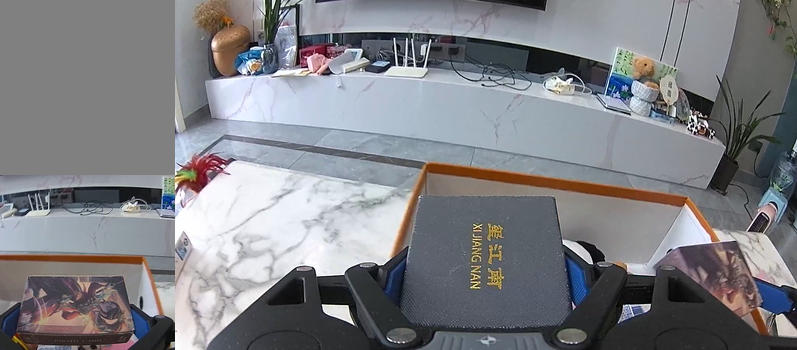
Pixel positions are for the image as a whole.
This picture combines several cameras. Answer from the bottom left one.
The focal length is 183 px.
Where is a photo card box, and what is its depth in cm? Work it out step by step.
Position in the image: (74, 307)
Endpoints: (20, 310), (130, 310)
Size in pixels = 130 - 20 = 110 px
True size: about 7.5 cm
Depth = focal length * true size / size in pixels = 183 * 7.5 / 110 = 12.5 cm
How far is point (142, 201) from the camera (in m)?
1.368
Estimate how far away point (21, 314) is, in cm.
11.4
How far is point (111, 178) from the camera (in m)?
1.326
